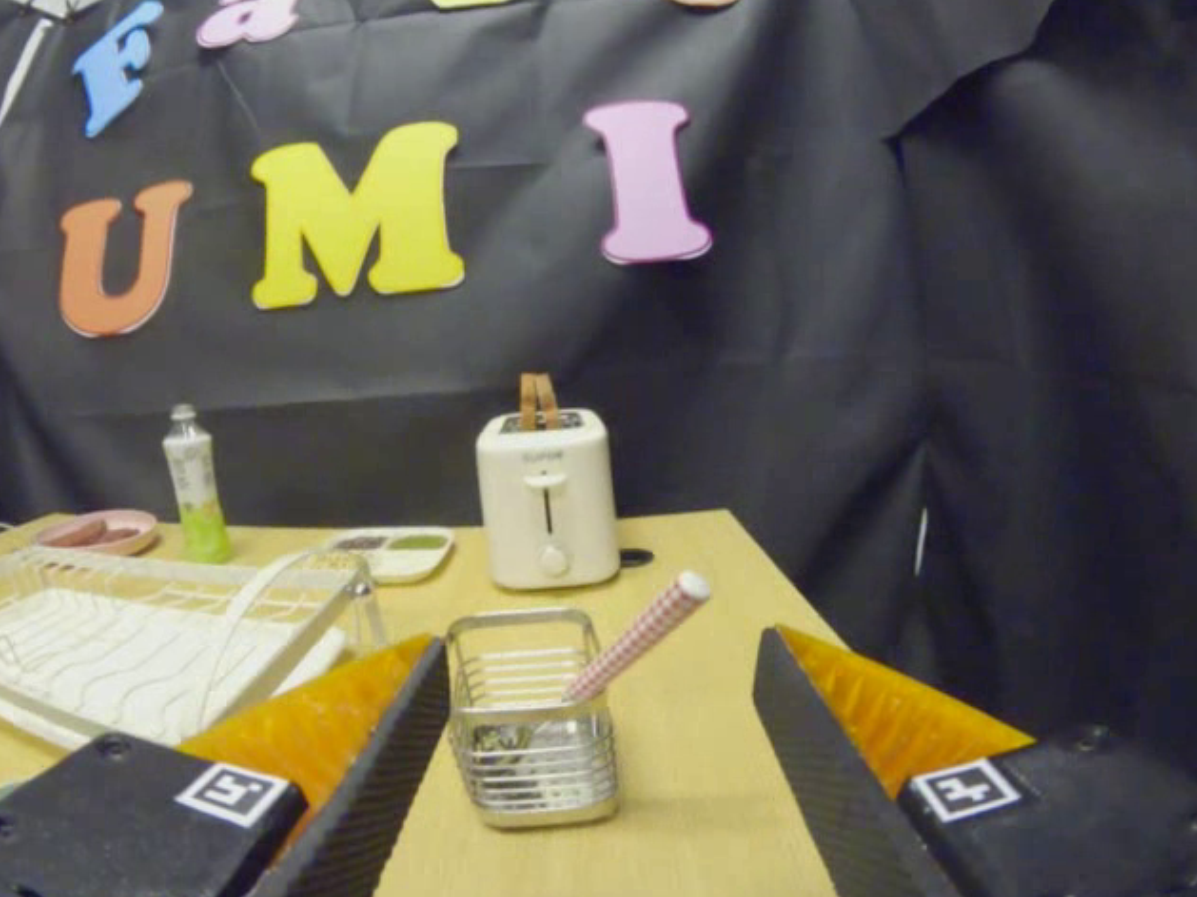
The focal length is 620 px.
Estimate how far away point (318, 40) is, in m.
0.778
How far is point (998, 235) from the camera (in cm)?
61.8
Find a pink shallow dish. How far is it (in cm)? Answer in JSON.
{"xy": [98, 532], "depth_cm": 64.1}
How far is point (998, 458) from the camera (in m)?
0.679
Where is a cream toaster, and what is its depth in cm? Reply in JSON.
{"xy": [547, 498], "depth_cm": 54.0}
